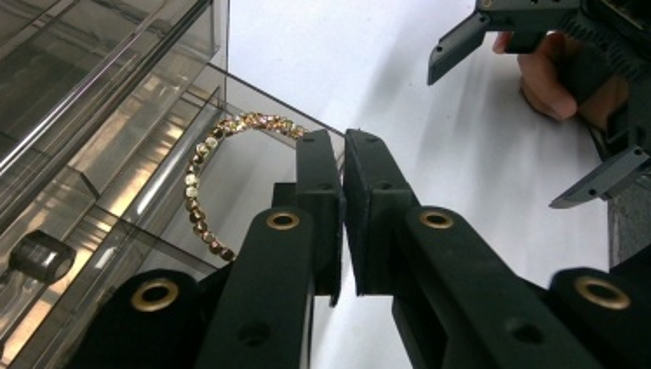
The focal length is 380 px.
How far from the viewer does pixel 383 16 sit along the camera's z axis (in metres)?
0.302

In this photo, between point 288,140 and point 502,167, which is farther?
point 502,167

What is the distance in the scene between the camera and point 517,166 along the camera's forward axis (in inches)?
10.47

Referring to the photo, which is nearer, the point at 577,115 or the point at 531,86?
the point at 531,86

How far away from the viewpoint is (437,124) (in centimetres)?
26.5

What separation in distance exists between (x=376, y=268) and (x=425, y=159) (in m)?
0.174

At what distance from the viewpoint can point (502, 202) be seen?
0.249 meters

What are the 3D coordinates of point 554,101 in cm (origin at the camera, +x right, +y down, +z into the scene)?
(15.6, -5.6, 26.2)

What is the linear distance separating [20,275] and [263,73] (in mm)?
188

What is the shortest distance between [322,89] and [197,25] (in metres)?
0.134

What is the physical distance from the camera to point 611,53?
197mm

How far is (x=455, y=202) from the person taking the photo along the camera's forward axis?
0.788ft

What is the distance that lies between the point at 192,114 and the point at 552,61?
9.43 inches

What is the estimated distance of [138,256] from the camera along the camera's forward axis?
6.72 inches

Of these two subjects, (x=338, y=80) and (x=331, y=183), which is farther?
(x=338, y=80)

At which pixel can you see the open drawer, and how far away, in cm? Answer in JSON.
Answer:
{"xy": [115, 206], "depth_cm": 13.1}

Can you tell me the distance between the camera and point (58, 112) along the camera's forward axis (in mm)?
92

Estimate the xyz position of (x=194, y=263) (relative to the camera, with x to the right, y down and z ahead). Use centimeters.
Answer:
(-6.6, 3.9, 18.6)

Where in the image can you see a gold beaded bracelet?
(195,180)
